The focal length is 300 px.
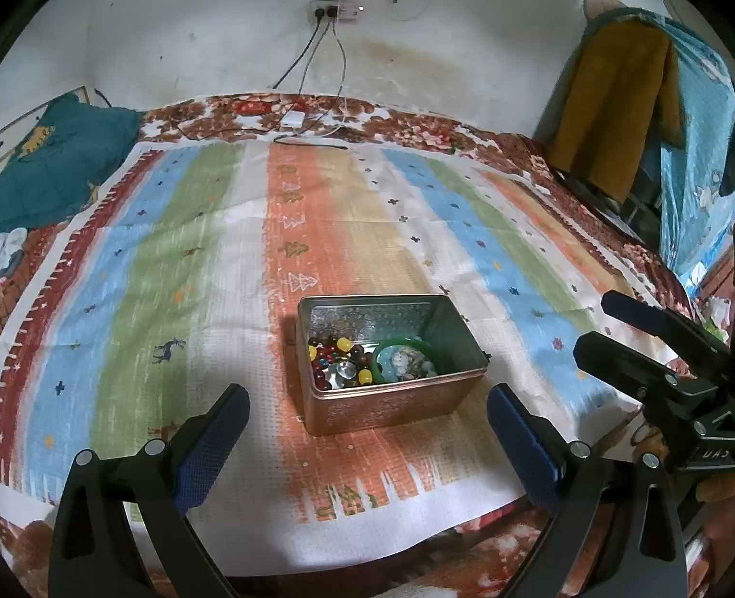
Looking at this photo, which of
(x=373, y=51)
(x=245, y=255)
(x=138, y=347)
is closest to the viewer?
(x=138, y=347)

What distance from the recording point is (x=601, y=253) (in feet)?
2.256

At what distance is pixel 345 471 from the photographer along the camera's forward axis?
0.647 ft

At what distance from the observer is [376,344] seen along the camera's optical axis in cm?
29.9

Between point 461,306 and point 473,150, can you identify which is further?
point 473,150

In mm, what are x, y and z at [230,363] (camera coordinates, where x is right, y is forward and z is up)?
(-123, 242, -58)

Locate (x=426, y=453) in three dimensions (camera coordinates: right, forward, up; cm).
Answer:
(4.9, 21.7, -12.7)

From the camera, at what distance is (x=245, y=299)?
0.303m

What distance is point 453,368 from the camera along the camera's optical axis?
0.262 meters

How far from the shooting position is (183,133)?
640mm

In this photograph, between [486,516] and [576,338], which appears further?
[576,338]

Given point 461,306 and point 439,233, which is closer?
point 461,306

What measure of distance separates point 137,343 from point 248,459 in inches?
6.45

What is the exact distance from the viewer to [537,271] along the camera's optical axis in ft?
1.630

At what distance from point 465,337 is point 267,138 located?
75.1cm

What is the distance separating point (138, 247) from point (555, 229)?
0.952 metres

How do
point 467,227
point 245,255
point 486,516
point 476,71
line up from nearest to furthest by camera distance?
point 486,516
point 245,255
point 467,227
point 476,71

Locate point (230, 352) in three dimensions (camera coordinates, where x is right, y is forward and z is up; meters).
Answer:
(-0.127, 0.249, -0.049)

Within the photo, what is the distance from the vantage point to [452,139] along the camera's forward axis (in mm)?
980

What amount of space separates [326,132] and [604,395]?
92.8cm

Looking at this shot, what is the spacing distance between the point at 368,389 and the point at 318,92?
111.9 cm

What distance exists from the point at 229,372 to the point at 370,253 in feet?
0.838

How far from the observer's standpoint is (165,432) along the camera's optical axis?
181 mm
